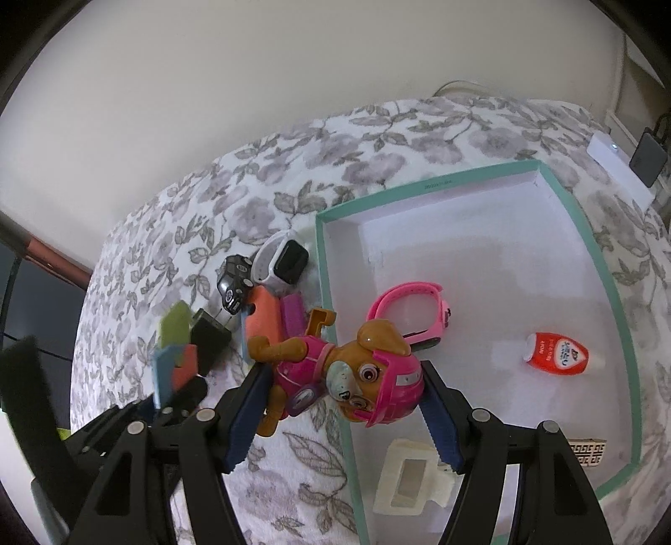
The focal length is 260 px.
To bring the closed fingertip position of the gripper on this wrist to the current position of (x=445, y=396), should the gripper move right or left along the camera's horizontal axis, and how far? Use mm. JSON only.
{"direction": "right", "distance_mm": 37}

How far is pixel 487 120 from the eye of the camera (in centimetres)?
23.5

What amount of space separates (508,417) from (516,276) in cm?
10.8

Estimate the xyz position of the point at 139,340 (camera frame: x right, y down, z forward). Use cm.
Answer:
(-30.4, 6.8, 30.1)

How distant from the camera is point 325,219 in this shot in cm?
22.3

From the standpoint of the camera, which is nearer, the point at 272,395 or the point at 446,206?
the point at 272,395

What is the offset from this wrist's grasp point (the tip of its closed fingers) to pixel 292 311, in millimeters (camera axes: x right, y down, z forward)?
(-42, -22, 89)

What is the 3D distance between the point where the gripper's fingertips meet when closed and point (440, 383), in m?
0.054

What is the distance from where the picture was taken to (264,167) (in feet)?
1.077

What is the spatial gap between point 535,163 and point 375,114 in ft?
0.750

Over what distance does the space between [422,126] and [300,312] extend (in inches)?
10.53

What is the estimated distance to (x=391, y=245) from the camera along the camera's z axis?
216mm

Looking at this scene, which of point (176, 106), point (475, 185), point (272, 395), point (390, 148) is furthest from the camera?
point (176, 106)

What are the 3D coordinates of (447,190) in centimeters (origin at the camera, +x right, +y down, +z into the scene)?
(9.7, -9.4, 20.4)

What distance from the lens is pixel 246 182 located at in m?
0.331

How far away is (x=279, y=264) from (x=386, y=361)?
5.96 inches

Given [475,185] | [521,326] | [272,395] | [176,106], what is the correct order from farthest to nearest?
[176,106] → [475,185] → [521,326] → [272,395]

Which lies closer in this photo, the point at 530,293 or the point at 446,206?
the point at 530,293

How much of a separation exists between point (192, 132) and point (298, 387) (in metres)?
0.514

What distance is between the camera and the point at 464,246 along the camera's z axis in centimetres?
19.3

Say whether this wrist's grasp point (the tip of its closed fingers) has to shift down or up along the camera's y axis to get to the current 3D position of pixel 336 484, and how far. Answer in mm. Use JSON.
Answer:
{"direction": "down", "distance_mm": 111}

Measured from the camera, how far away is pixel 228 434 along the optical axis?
0.066 m

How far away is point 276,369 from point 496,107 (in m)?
0.409

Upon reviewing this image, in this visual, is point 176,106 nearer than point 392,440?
No

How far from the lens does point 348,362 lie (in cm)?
9.6

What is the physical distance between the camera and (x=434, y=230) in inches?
8.14

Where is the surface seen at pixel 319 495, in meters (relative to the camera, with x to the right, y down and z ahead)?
(-0.016, 0.161, 0.161)
